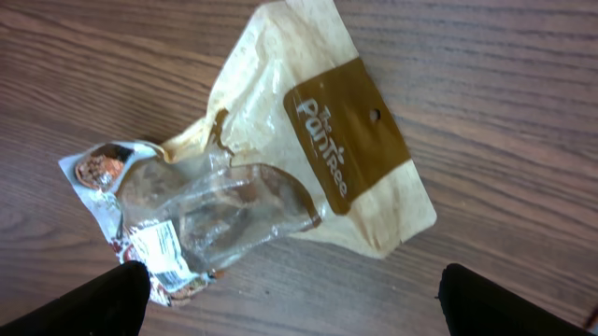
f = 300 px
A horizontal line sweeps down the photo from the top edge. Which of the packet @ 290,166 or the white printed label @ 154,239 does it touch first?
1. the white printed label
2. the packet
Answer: 2
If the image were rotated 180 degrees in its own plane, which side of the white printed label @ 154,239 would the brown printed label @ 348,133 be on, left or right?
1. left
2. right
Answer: 1
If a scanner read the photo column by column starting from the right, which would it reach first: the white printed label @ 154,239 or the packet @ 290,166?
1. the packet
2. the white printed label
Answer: 1
